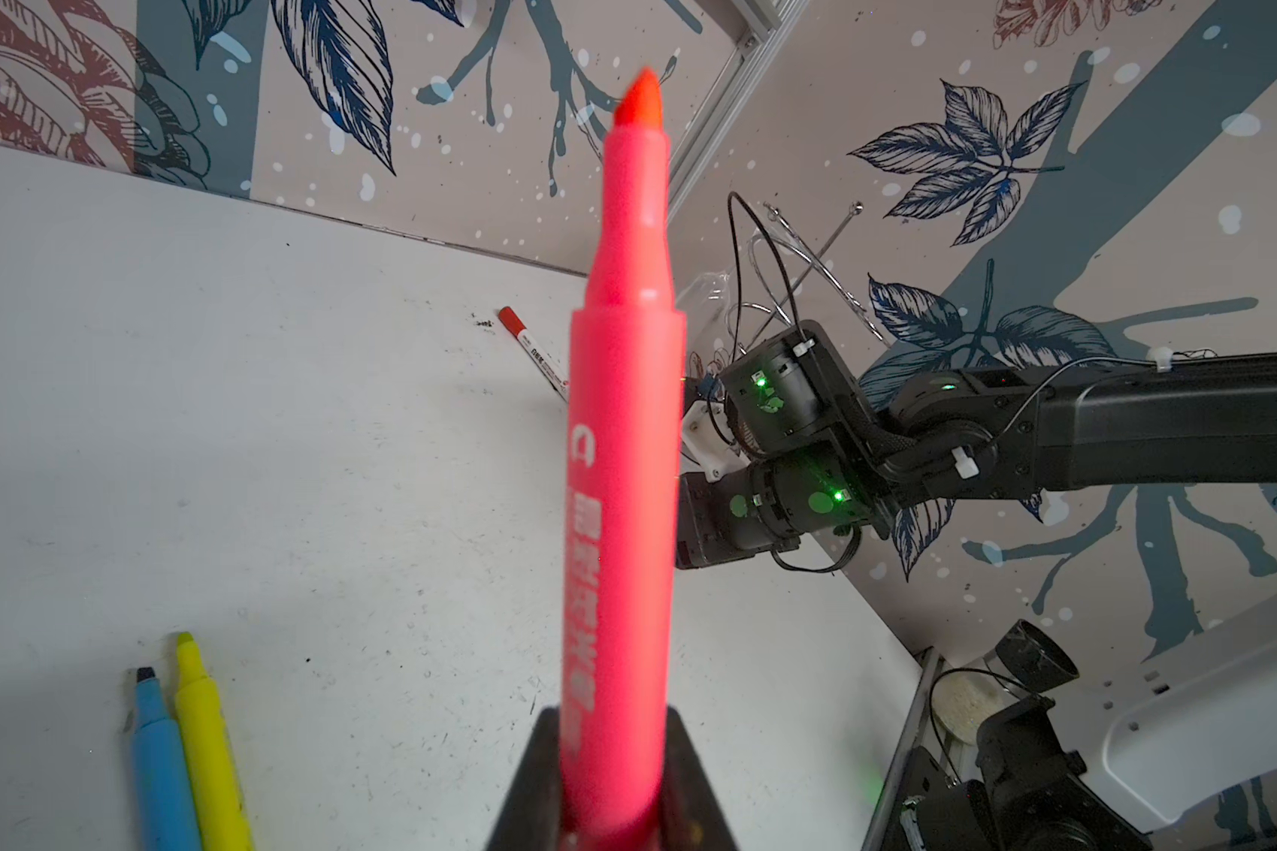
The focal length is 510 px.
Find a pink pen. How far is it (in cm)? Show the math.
Pixel: (625, 402)
Endpoints: (568, 484), (677, 489)
Apparent span = sqrt((677 - 568)^2 + (489 - 484)^2) = 109 px
Physical span ≈ 1.4 cm
Distance from the camera = focal length * physical span / apparent span = 510 * 1.4 / 109 = 6.6 cm
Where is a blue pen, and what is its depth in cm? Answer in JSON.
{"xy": [164, 790], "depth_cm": 19.3}
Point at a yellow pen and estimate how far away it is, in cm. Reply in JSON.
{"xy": [204, 702], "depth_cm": 21.8}
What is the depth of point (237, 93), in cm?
46.0
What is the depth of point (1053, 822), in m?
0.322
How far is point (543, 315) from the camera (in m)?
0.668
